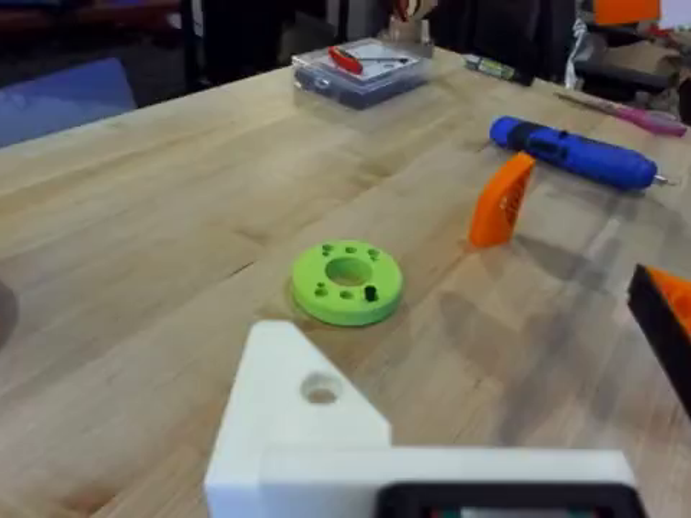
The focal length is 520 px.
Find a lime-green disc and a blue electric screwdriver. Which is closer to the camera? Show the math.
Lime-green disc: pixel (349, 281), depth ≈ 43.3 cm
Blue electric screwdriver: pixel (603, 163), depth ≈ 61.8 cm
Comparison: 43.3 < 61.8
Closer: lime-green disc
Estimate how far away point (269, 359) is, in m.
0.118
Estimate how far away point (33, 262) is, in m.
0.409
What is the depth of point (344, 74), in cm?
73.5
